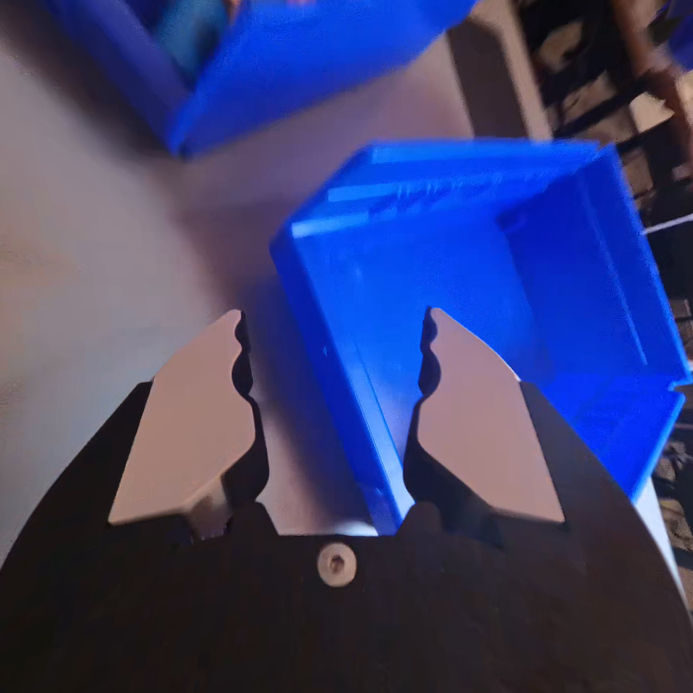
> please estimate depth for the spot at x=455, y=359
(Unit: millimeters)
Maybe 99mm.
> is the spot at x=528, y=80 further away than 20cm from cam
Yes.
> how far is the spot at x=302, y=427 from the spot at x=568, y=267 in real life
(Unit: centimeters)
I get 29cm.
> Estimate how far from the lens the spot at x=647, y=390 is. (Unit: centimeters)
29cm.
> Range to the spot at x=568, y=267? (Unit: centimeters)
Around 32cm.
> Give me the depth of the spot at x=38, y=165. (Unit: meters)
Its depth is about 0.15m.
